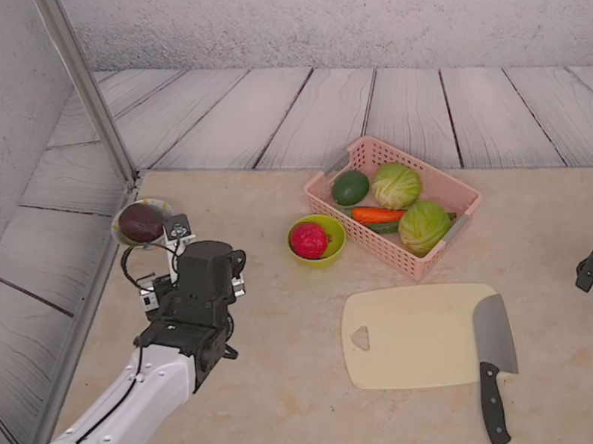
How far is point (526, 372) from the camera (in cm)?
93.5
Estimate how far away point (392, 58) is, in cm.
106.4
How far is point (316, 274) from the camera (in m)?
1.06
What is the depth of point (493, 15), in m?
0.99
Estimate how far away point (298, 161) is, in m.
1.25
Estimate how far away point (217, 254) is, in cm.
66.9
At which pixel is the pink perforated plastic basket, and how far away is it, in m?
(385, 253), 1.049 m
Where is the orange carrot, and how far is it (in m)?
(362, 214), 1.112 m
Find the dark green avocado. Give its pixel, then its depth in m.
(350, 188), 1.145 m
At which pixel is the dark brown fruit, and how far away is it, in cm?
(140, 223), 106.5 cm
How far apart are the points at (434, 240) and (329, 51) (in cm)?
40.2
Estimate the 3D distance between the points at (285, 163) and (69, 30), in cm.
48.2
